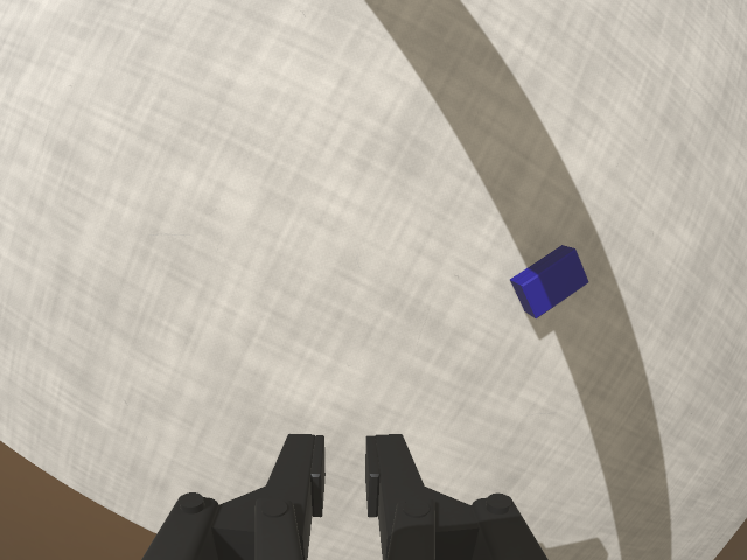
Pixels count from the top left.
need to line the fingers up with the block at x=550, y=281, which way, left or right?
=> That's right.
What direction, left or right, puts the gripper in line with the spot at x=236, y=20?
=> Pretty sure it's left.
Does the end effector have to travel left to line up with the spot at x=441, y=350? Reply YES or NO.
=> NO.
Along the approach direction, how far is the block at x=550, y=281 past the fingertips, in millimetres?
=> Roughly 117 mm.
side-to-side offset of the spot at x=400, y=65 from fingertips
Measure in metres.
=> That's 0.028 m right.
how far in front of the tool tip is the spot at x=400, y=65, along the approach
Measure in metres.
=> 0.128 m along the approach axis.
